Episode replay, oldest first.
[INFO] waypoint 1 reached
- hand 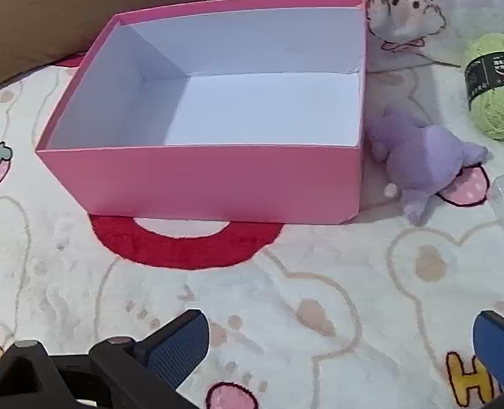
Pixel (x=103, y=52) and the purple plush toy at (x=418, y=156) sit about 0.352m from each other.
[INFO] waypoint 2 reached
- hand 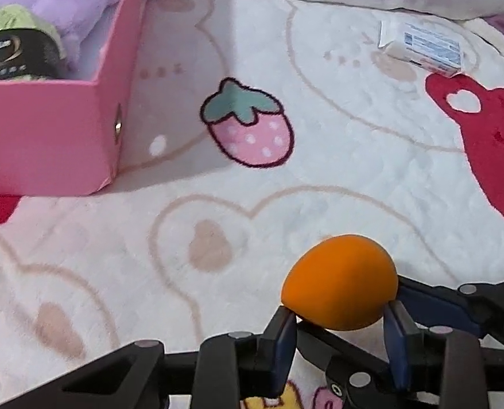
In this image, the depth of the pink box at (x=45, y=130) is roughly 0.200m.
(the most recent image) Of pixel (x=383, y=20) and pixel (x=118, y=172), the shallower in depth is pixel (x=118, y=172).
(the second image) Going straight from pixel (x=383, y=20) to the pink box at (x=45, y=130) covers 0.340m.
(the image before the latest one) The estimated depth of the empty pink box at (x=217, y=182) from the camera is 0.348m.
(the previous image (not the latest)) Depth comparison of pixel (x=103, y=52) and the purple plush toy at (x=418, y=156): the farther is pixel (x=103, y=52).
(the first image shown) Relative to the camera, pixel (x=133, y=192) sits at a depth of 0.382m.
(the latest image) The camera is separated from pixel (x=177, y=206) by 0.272m.
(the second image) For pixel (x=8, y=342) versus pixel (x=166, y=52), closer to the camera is pixel (x=8, y=342).
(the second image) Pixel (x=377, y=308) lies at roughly 0.152m from the camera.
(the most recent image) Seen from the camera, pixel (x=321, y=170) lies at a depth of 0.304m.
